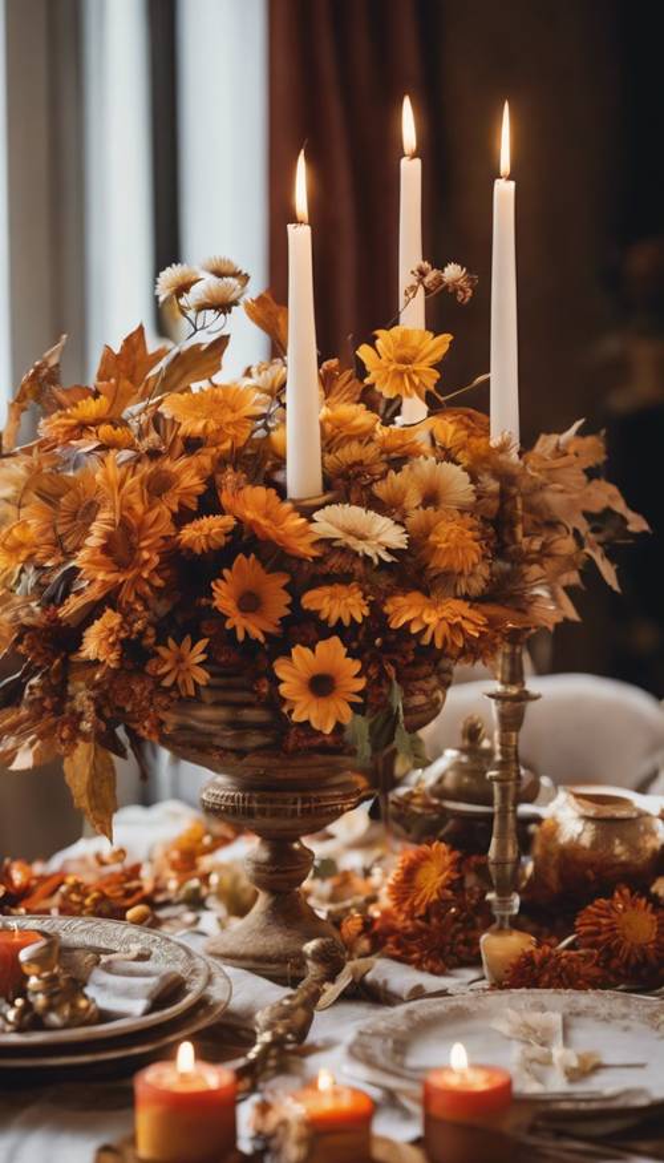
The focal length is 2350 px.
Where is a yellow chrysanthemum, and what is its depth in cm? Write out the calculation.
Location: (437, 621)
Endpoints: (385, 604), (481, 634)
Size in pixels = sqrt((481 - 385)^2 + (634 - 604)^2) = 101 px
True size: about 6.7 cm
Distance from the camera = focal length * true size / size in pixels = 2350 * 6.7 / 101 = 155.9 cm
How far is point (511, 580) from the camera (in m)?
1.646
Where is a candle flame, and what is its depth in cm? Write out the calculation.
Location: (505, 141)
Endpoints: (505, 177), (506, 101)
Size in pixels = sqrt((506 - 505)^2 + (177 - 101)^2) = 76 px
True size: about 5.4 cm
Distance from the camera = focal length * true size / size in pixels = 2350 * 5.4 / 76 = 167.0 cm
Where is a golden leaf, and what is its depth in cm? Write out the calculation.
Location: (93, 784)
Endpoints: (83, 739), (109, 839)
Size in pixels = sqrt((109 - 83)^2 + (839 - 739)^2) = 103 px
True size: about 7.0 cm
Distance from the camera = focal length * true size / size in pixels = 2350 * 7.0 / 103 = 159.7 cm
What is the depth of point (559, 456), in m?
1.701
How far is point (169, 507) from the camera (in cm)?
156.5
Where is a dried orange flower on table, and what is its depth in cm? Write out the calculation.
Location: (555, 969)
Endpoints: (507, 970), (602, 969)
Size in pixels = sqrt((602 - 507)^2 + (970 - 969)^2) = 95 px
True size: about 6.5 cm
Distance from the camera = focal length * true size / size in pixels = 2350 * 6.5 / 95 = 160.8 cm
